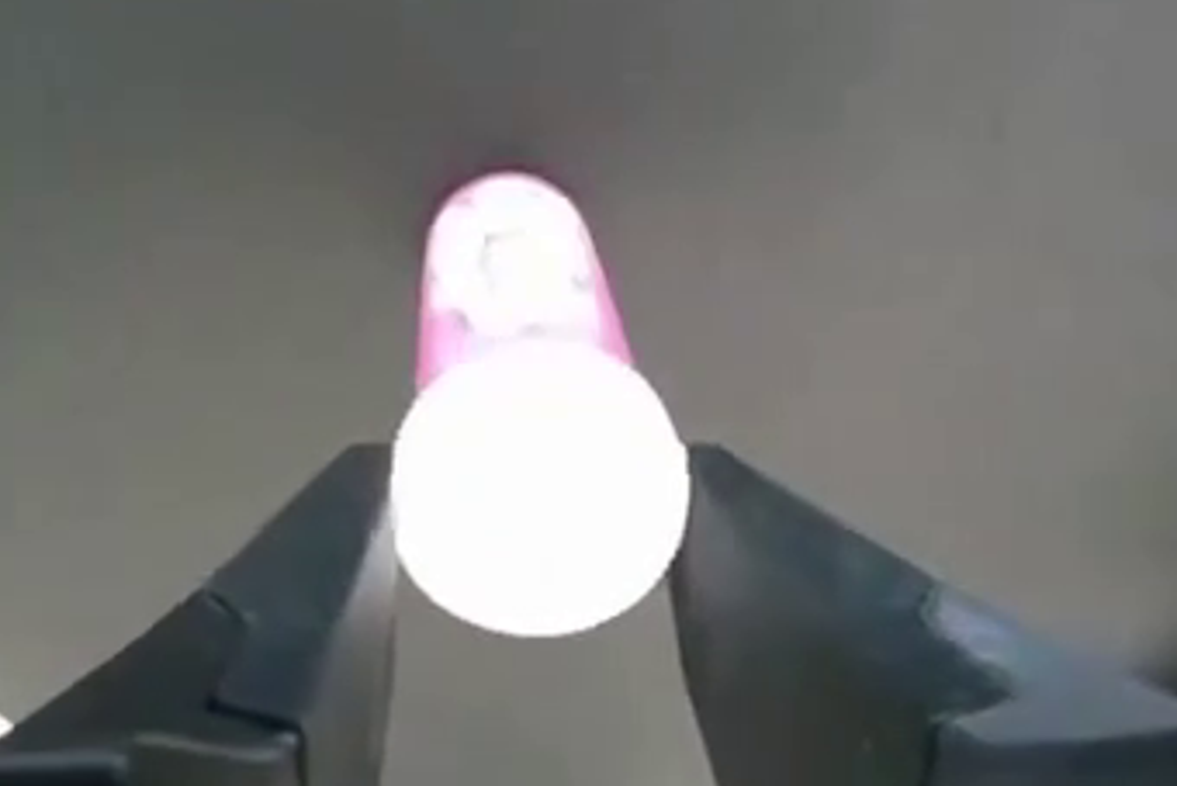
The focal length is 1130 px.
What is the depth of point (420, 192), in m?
0.141
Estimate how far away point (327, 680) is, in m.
0.064
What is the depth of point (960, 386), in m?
0.154
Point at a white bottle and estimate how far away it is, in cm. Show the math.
Pixel: (538, 483)
Edges: (413, 405), (662, 405)
Apparent span = 662 − 413 = 249 px
Physical span ≈ 2.0 cm
Distance from the camera = focal length × physical span ÷ apparent span = 1130 × 2.0 ÷ 249 = 9.1 cm
